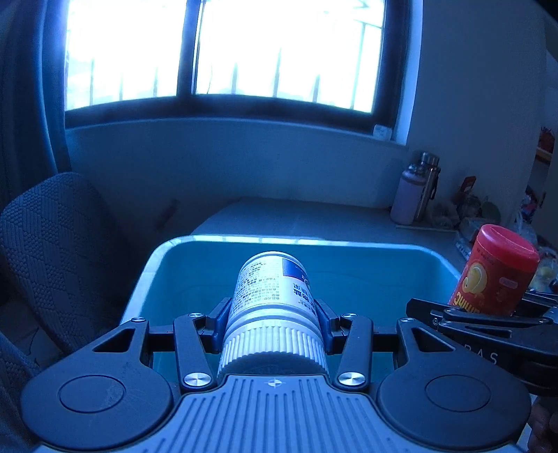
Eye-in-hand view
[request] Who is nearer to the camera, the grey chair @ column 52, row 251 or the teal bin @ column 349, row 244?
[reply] the teal bin
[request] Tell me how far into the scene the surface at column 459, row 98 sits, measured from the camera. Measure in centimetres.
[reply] 66.2 centimetres
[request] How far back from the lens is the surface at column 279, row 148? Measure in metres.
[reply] 0.756 metres
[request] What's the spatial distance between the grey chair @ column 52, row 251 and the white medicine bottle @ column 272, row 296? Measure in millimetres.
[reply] 672 millimetres
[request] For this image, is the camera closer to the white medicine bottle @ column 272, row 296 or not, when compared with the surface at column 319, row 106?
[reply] yes
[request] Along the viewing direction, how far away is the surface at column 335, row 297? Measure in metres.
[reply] 0.302 metres
